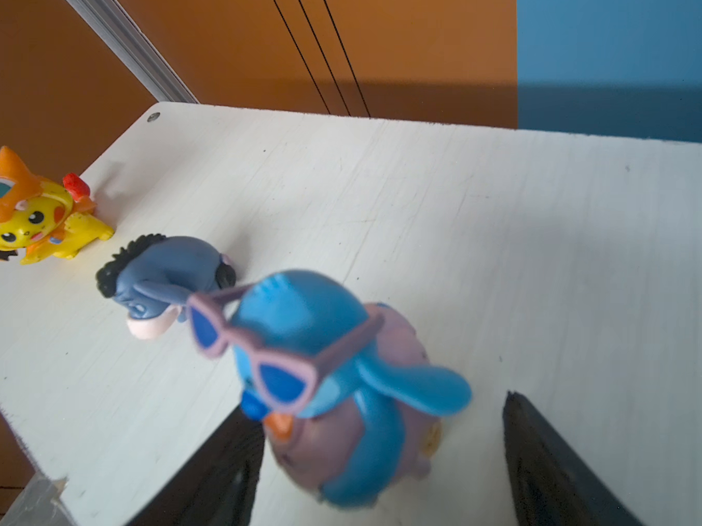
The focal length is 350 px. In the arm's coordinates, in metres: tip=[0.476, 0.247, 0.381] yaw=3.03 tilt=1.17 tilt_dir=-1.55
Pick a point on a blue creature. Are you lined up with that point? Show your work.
Blue creature: pixel (161, 269)
Spot straight below the gripper: (378, 412)
Gap right in the image ≈ -0.082 m
Gap up in the image ≈ 0.049 m
Image right, in the arm's axes = (cos(yaw), sin(yaw)) = (cos(3.03), sin(3.03)) = (-0.994, 0.111)
Image up, in the arm's axes = (-sin(yaw), cos(yaw)) = (-0.111, -0.994)
Move = gap right * image right + gap up * image up = -0.082 * (-0.994, 0.111) + 0.049 * (-0.111, -0.994) = (0.076, -0.058) m
New position = tip + move = (0.476, 0.247) + (0.076, -0.058) = (0.552, 0.189) m
Distance to move = sqrt(0.076^2 + (-0.058)^2) = 0.096 m
Lined up (within 0.02 m)? 0.096 >= 0.02, so no
